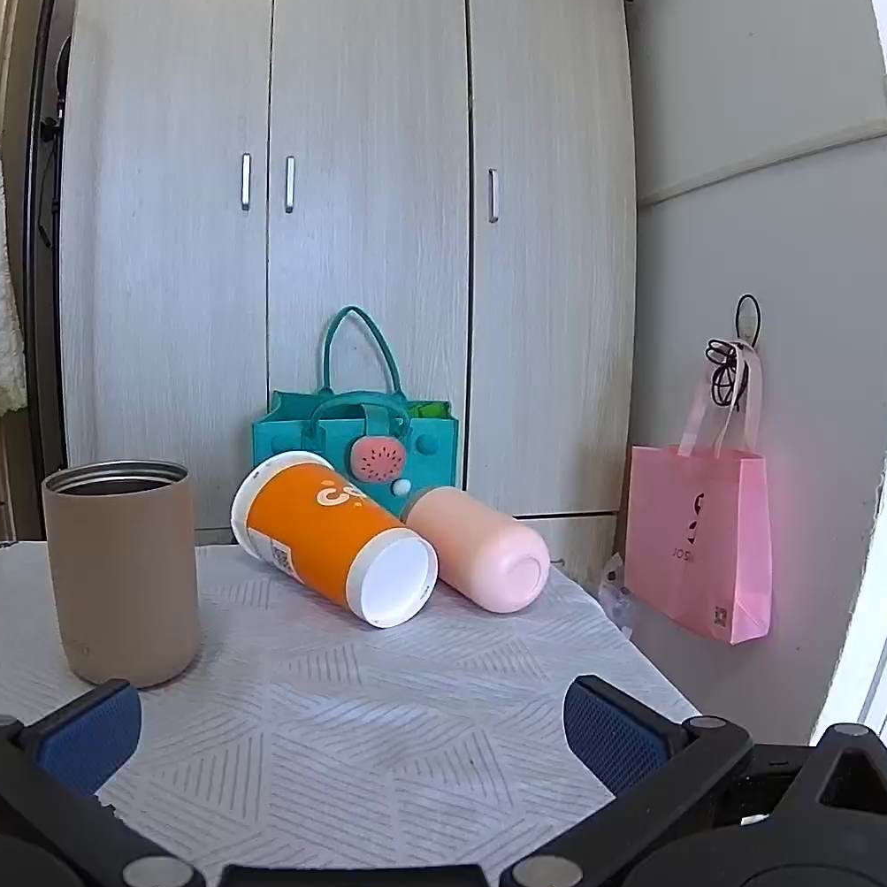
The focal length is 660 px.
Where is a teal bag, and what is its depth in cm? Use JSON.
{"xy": [393, 443], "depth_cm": 90.9}
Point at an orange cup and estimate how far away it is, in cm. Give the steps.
Location: (300, 515)
Opposite edges: (306, 584), (365, 495)
Apparent span = √((365 − 306)² + (584 − 495)²) = 107 px
Physical span ≈ 6.7 cm
Depth = focal length × physical span / apparent span = 660 × 6.7 / 107 = 41.3 cm
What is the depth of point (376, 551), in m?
0.372
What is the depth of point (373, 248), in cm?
102.7
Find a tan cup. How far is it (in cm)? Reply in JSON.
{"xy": [118, 523], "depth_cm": 28.1}
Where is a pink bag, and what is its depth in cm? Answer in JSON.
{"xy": [698, 507], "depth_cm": 89.3}
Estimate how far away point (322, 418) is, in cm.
93.2
